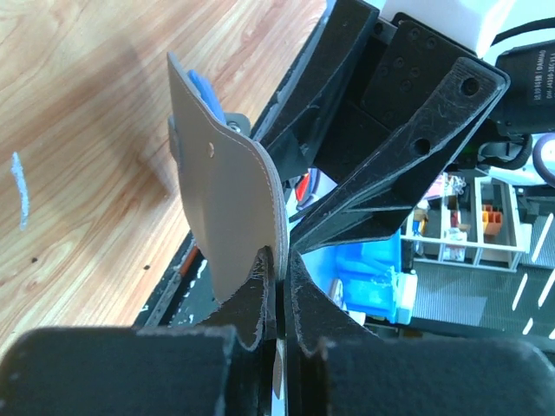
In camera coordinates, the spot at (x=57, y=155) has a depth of 7.2 inches.
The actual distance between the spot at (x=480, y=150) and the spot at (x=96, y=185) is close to 10.7 inches.
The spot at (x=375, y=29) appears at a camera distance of 7.8 inches.
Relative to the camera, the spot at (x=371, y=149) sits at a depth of 8.6 inches.
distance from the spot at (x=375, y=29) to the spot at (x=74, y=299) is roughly 8.4 inches
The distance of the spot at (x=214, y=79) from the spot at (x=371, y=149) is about 6.2 inches.
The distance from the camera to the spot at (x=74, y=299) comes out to 7.8 inches.
